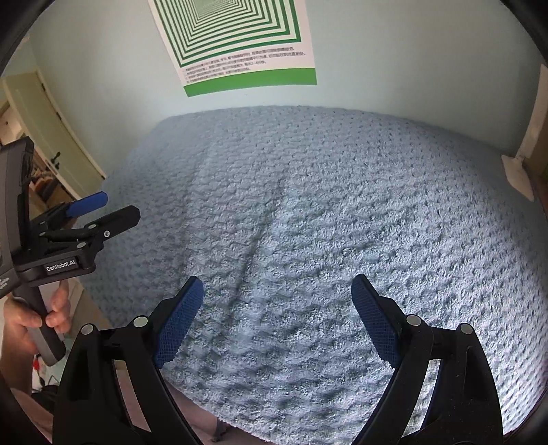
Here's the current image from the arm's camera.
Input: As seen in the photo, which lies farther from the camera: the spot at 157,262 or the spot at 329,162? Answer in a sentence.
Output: The spot at 329,162 is the more distant one.
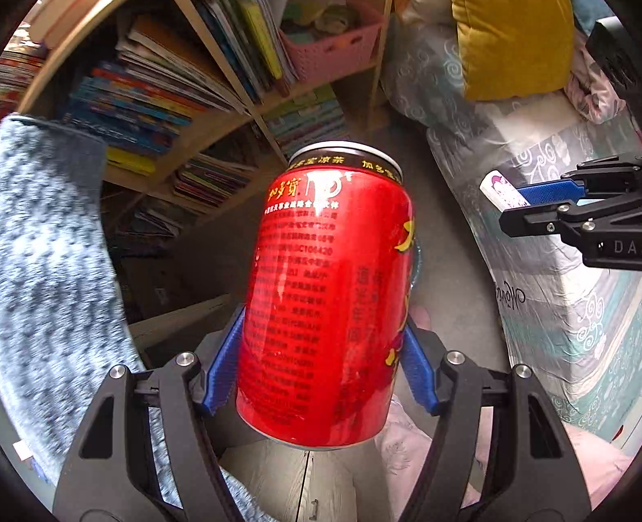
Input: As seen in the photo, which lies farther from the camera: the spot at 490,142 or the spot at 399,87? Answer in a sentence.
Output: The spot at 399,87 is the more distant one.
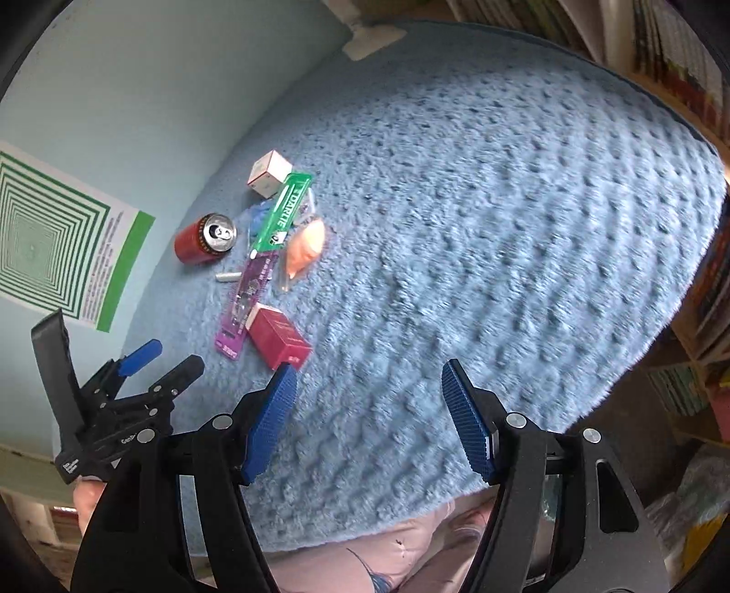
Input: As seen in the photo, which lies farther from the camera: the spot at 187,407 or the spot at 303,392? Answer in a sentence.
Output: The spot at 187,407 is the more distant one.
